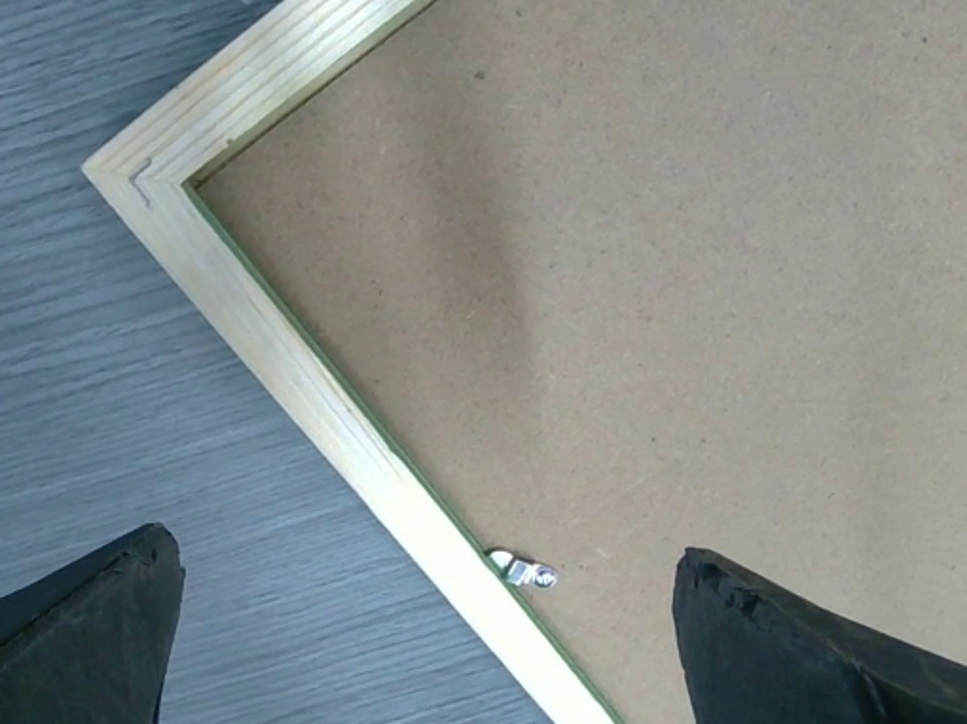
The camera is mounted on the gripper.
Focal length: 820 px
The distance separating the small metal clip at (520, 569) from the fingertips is 10.5 centimetres.
